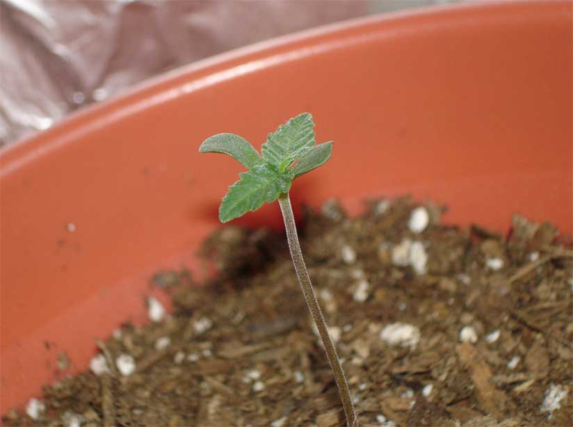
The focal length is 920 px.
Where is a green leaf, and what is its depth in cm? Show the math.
Position in the image: (253, 191)
Edges: (219, 213), (289, 174)
Span in the image = √((289 − 219)² + (213 − 174)²) = 80 px
Physical span ≈ 1.2 cm
Depth = focal length × physical span ÷ span in the image = 920 × 1.2 ÷ 80 = 13.8 cm
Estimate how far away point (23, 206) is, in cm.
19.5
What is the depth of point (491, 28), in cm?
20.2
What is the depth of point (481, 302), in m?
0.197
